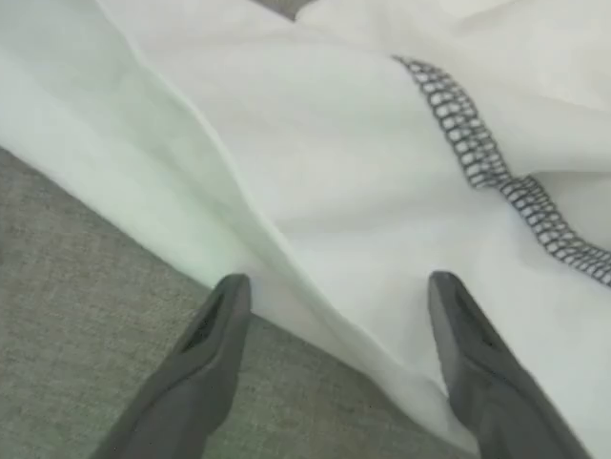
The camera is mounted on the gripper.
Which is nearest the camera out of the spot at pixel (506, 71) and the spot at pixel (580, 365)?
spot at pixel (580, 365)
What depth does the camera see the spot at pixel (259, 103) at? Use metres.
0.115
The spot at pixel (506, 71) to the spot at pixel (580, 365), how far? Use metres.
0.083
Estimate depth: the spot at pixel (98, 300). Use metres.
0.120
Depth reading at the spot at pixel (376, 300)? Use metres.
0.112
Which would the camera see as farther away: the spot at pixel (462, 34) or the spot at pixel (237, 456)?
spot at pixel (462, 34)
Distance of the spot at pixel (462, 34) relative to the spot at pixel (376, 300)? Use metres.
0.084
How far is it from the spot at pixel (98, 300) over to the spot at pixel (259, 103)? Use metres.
0.064
